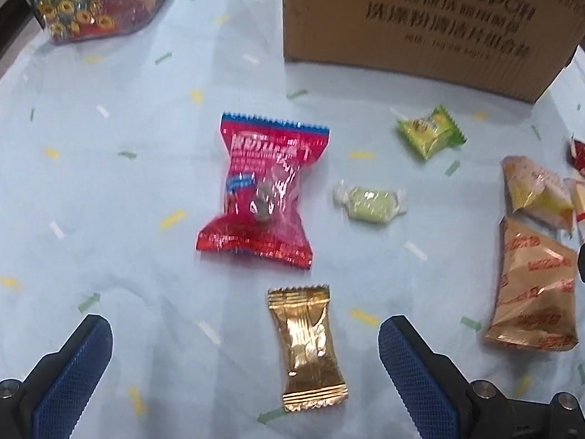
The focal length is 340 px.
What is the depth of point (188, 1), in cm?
27.4
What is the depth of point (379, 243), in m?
0.17
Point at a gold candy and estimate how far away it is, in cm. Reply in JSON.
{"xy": [307, 348], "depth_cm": 14.8}
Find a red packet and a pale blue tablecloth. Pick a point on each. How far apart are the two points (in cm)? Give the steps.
Red packet: pixel (262, 192), depth ≈ 15.7 cm
Pale blue tablecloth: pixel (82, 190), depth ≈ 19.5 cm
Offset across the image ≈ 11.0 cm
Depth offset = 19.5 - 15.7 = 3.8 cm
Distance = sqrt(offset across the image^2 + depth offset^2) = sqrt(11.0^2 + 3.8^2) = 11.6 cm
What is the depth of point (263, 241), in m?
0.16
